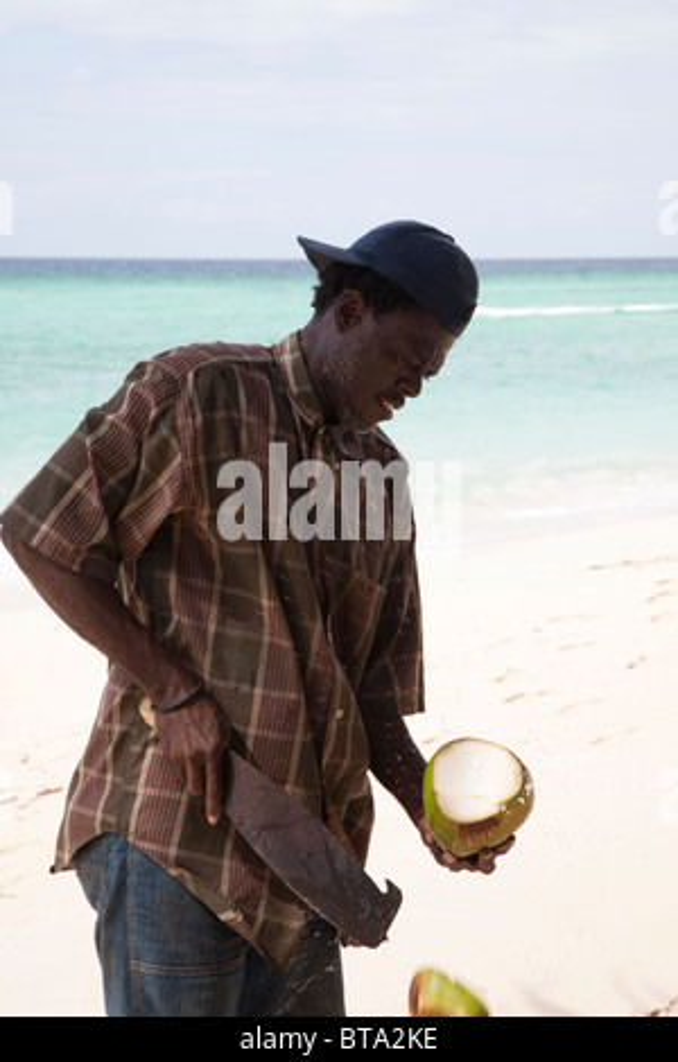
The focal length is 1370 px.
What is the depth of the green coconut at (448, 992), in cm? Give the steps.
Edge pixels: (408, 1009), (488, 1010)
Physical size ≈ 10.7 cm
Size in pixels = √((488 - 408)² + (1010 - 1009)²) = 80 px
Distance = focal length × physical size / size in pixels = 1370 × 10.7 / 80 = 183.2 cm
